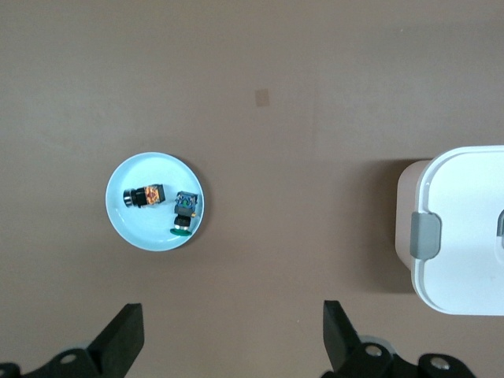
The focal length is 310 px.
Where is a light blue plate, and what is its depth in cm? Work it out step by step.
Position in the image: (144, 227)
Edges: (105, 201), (203, 201)
Apparent size = 203 - 105 = 98 px
Physical size ≈ 18.1 cm
Depth = focal length · physical size / apparent size = 310 · 18.1 / 98 = 57.3 cm
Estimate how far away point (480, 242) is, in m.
0.41
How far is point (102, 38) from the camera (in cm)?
54.0
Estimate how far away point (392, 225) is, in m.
0.56
